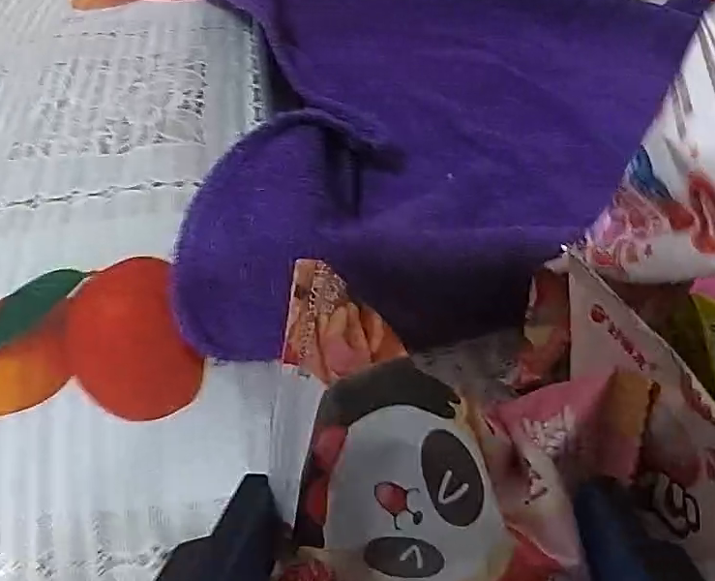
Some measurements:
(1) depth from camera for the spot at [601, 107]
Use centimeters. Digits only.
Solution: 27.0
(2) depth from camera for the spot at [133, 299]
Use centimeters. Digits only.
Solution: 16.6
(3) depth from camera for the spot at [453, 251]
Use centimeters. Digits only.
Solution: 14.9
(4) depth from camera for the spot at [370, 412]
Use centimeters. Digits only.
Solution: 9.4
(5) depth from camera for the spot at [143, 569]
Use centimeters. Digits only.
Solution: 12.2
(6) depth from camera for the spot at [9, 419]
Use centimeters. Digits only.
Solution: 13.9
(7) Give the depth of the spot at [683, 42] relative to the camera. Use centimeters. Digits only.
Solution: 32.8
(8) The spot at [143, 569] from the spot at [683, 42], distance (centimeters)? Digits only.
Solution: 40.7
